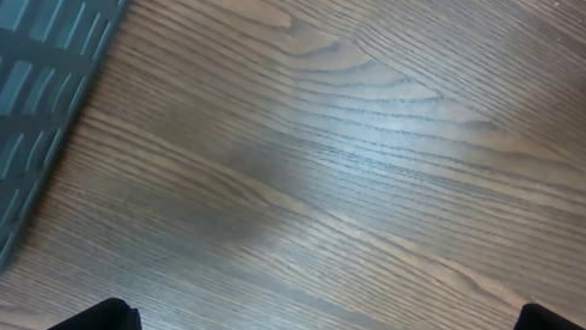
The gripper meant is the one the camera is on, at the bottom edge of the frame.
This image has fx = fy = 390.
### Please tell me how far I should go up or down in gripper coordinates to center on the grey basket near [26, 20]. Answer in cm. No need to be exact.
6 centimeters up

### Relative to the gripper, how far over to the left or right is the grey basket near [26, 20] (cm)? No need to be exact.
12 centimeters left

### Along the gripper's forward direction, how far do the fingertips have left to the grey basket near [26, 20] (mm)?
96 millimeters

